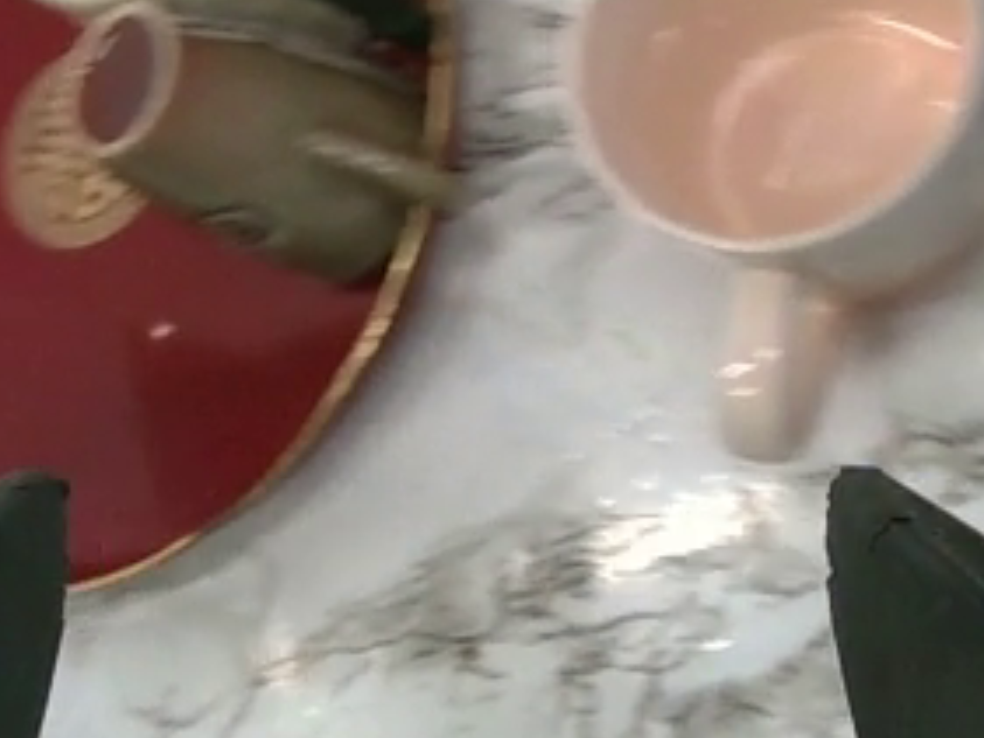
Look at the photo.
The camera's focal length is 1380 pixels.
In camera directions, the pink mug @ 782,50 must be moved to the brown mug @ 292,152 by 0.128 metres to the left, 0.028 metres down and 0.009 metres back.
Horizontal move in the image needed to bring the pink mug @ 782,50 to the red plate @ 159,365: left.
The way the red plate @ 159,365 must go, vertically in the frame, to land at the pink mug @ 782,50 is up.
